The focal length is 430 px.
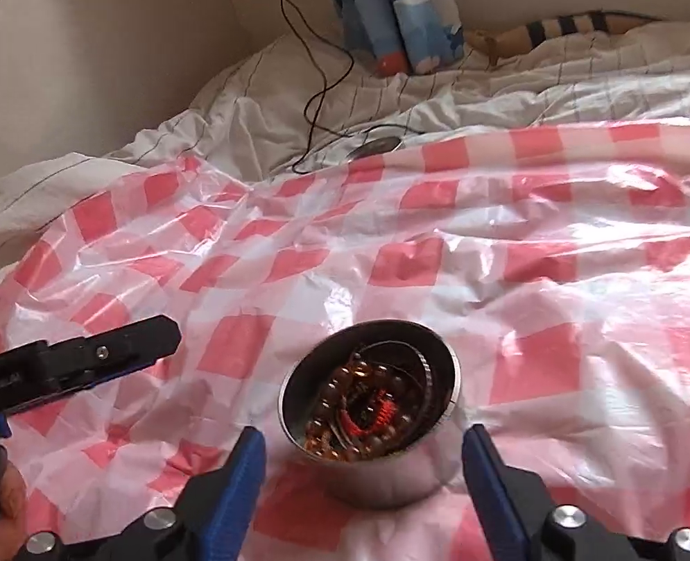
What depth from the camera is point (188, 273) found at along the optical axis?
1.560 ft

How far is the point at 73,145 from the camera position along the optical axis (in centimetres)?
70.6

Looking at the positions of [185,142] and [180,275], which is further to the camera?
[185,142]

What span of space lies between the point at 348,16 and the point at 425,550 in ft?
3.326

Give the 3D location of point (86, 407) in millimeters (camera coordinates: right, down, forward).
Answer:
(-247, 111, 338)

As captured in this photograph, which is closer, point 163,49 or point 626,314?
point 626,314

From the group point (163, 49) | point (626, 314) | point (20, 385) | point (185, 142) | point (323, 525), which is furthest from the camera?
point (163, 49)

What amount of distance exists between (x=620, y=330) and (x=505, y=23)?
85.4 cm

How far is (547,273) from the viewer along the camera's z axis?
29.0 centimetres

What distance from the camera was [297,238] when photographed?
1.440 ft

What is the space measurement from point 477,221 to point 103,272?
0.393 metres

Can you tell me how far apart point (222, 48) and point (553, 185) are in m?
1.014

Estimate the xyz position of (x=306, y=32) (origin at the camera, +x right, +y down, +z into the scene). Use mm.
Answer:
(-93, -579, 874)

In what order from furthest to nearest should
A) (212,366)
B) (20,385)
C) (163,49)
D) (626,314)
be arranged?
1. (163,49)
2. (212,366)
3. (626,314)
4. (20,385)

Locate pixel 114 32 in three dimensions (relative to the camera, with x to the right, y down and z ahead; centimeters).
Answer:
(-52.4, -58.2, 75.1)

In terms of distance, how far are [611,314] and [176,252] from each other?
470 mm

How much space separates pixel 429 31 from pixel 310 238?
23.17 inches

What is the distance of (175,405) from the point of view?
12.05 inches

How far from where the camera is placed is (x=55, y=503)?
0.253 m

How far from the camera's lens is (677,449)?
14.3 centimetres

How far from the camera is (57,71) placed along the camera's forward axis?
25.62 inches

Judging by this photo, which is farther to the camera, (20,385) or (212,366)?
(212,366)

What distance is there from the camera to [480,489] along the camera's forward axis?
9.3 centimetres
